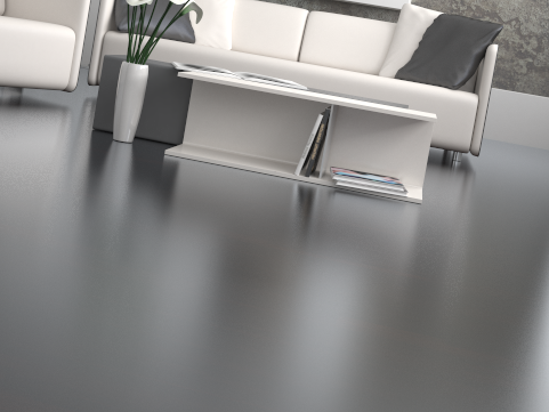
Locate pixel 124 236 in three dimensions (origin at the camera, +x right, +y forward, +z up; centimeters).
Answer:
(-34, 232, -7)

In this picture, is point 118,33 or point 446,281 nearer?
point 446,281

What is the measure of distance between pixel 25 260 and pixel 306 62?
4244mm

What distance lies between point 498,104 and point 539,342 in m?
5.83

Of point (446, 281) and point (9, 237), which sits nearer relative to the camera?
point (9, 237)

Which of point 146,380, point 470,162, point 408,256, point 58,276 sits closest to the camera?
point 146,380

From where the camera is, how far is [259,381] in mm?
1547

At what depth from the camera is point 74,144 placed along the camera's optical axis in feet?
11.9

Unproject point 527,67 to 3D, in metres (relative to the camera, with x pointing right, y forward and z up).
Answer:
(1.98, 7.88, 1.08)

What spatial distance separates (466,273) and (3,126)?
1970 mm

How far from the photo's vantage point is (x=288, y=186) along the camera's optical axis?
3.53 m

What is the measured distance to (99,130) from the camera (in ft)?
13.6

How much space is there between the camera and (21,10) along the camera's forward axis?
5205 mm

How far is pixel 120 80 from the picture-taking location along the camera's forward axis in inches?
153

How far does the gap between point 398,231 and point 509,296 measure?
0.65m

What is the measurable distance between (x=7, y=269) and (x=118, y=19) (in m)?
3.94

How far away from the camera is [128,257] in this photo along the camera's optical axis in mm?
2143

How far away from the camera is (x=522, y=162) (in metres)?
6.16

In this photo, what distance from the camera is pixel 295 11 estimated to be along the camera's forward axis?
611cm

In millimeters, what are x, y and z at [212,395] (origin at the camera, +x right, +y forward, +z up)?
(-88, 1457, -264)

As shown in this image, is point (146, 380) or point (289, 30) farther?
point (289, 30)

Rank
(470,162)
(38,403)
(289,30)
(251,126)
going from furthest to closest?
(289,30) > (470,162) > (251,126) > (38,403)

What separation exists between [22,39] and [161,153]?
132cm
